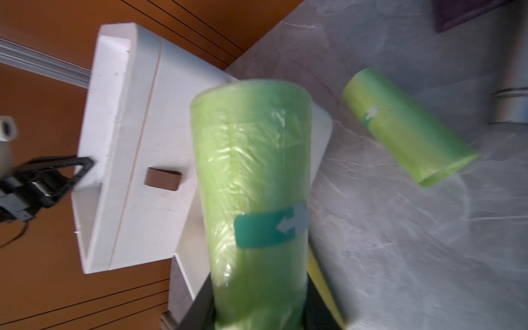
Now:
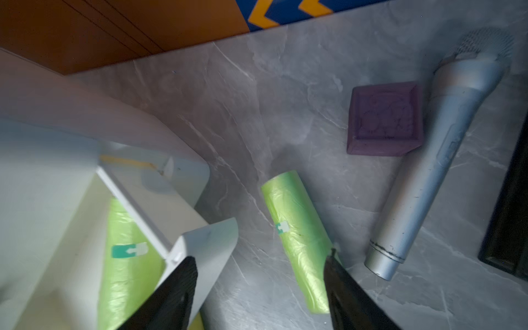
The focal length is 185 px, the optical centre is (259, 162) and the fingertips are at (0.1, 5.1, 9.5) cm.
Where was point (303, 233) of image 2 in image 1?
[393, 108]
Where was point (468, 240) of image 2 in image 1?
out of view
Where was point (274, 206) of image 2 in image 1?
[358, 100]
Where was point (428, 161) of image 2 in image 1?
out of view
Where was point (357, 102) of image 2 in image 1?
out of view
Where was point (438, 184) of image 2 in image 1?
out of view
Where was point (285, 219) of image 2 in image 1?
[371, 104]
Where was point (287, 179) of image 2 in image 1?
[366, 73]
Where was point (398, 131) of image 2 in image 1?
out of view
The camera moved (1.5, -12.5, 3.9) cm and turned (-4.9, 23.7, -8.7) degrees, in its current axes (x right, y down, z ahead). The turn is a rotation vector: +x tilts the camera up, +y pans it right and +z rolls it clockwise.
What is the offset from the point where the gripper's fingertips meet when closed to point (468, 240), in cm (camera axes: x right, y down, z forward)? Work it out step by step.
Same point in image 1: out of view, so can't triangulate
Depth ~ 18.2 cm
Right of the camera ~ 20.6 cm
Down from the camera ~ 7.2 cm
From the fingertips = (right, down, depth) - fingertips = (20.6, 7.2, 18.2) - (0.1, 5.1, 9.5) = (20.5, 2.1, 8.7) cm
If I closed now, would that point be between the fingertips? no
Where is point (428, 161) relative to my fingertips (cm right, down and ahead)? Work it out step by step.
Same point in image 1: out of view, so can't triangulate
Depth ~ 17.6 cm
Right of the camera = (x - centre x) * depth / focal length = (428 - 259) * 17.6 / 185 = 16.1 cm
Down from the camera = (y - centre y) * depth / focal length = (161 - 162) * 17.6 / 185 = -0.1 cm
From the fingertips = (right, down, depth) - fingertips = (16.1, -0.1, 17.6) - (0.1, 5.1, 9.5) = (16.0, -5.2, 8.1) cm
If I closed now, would that point be between the fingertips? no
